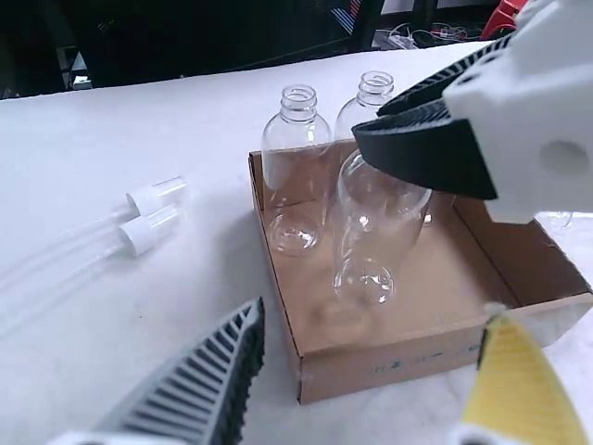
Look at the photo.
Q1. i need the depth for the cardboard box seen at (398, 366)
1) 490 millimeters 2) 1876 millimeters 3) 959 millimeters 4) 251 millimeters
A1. 4) 251 millimeters

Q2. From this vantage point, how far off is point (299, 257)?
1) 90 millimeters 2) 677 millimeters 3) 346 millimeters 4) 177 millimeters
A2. 3) 346 millimeters

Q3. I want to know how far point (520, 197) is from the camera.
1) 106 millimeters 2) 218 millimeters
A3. 1) 106 millimeters

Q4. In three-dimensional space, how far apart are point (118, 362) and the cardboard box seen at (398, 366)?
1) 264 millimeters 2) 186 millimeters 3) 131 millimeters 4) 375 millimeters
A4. 2) 186 millimeters

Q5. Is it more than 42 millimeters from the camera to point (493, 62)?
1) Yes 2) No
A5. 1) Yes

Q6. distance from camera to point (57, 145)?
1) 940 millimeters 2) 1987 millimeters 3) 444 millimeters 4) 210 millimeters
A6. 3) 444 millimeters

